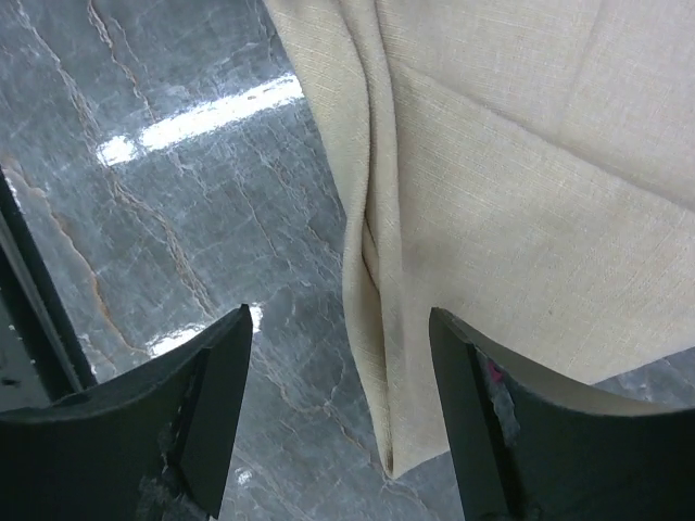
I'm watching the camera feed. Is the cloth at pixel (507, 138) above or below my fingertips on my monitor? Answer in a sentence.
In the picture, the cloth at pixel (507, 138) is above the fingertips.
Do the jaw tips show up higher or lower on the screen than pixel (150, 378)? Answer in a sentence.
In the frame, the jaw tips appear higher than pixel (150, 378).
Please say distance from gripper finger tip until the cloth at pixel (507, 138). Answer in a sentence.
The cloth lies roughly 10.3 cm from the fingertips.
